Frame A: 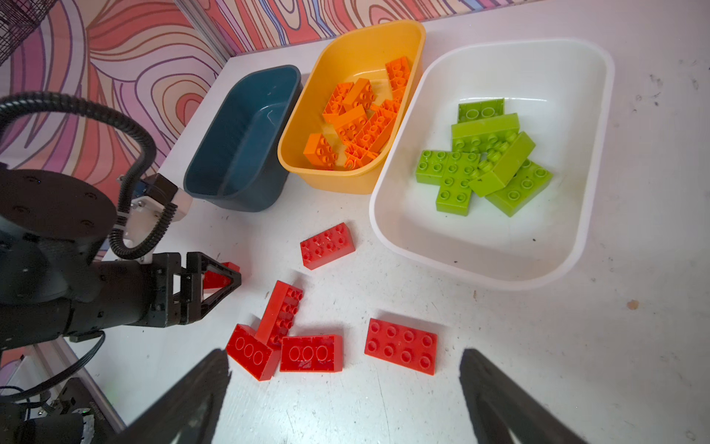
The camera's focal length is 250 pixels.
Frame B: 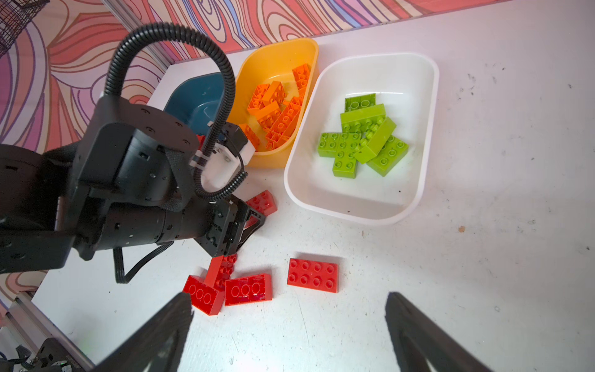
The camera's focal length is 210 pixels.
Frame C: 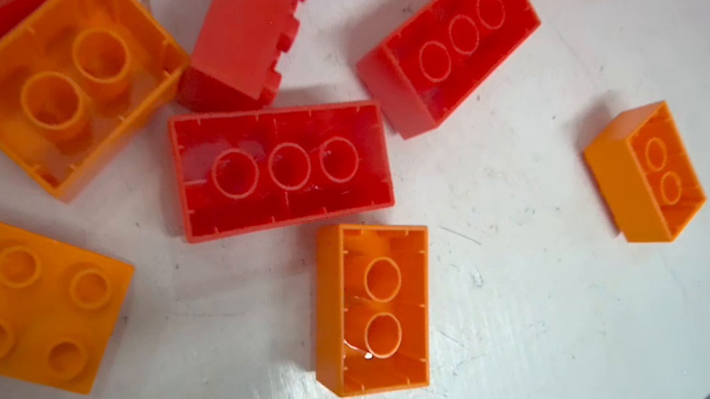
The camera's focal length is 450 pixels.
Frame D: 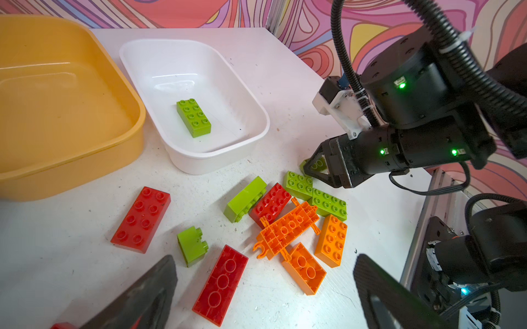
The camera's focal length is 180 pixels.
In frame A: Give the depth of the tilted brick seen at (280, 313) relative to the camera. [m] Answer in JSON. {"answer_m": 0.28}
